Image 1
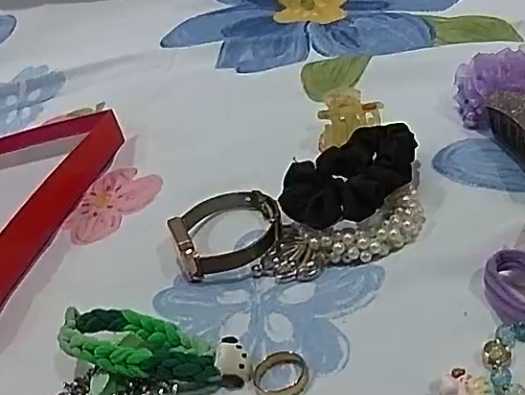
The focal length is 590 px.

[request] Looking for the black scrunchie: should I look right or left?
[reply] right
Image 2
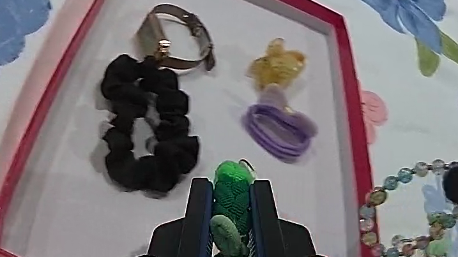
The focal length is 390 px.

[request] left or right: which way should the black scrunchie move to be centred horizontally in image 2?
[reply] right
